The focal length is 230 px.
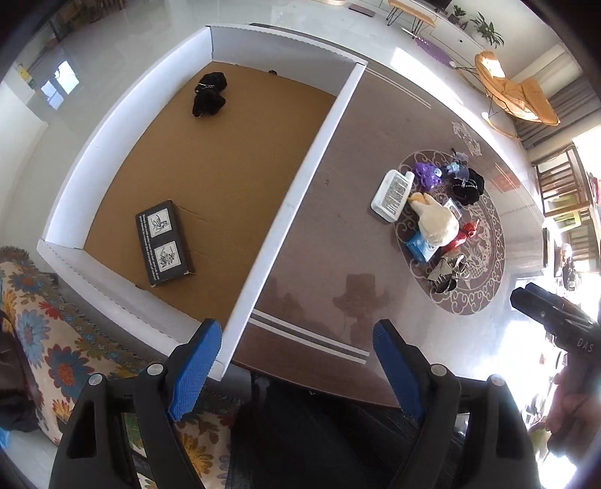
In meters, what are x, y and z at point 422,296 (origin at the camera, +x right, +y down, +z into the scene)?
(0.215, 0.060, 0.342)

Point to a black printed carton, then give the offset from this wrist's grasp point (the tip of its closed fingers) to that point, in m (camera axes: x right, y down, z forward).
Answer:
[164,242], offset (-0.162, -0.058, 0.128)

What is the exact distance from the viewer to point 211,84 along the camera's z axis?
0.29 meters

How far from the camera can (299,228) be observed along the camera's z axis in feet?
1.06

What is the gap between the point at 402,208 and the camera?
338 millimetres

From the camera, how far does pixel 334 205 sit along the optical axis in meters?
0.34

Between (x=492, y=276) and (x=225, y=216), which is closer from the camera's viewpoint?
(x=225, y=216)

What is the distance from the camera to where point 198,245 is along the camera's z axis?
0.976ft

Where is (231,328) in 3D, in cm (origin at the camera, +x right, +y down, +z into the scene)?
(-5.7, 6.2, 20.0)

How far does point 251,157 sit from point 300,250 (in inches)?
6.29

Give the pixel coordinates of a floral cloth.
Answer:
(56, 338)

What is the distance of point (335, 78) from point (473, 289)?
482mm

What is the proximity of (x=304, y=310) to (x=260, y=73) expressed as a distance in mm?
445

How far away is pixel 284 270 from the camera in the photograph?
0.32 m

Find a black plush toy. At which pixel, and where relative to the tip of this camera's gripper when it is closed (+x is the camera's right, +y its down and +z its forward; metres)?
[209, 94], offset (-0.138, -0.306, 0.157)

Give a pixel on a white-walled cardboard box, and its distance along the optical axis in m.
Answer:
(292,195), 0.221 m

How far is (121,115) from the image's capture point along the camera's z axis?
0.22 meters

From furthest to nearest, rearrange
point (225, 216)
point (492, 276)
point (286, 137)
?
point (492, 276), point (286, 137), point (225, 216)

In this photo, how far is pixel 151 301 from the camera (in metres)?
0.26

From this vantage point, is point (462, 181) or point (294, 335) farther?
point (462, 181)

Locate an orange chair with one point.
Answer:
[515, 94]

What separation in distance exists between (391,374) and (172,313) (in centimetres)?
26.5
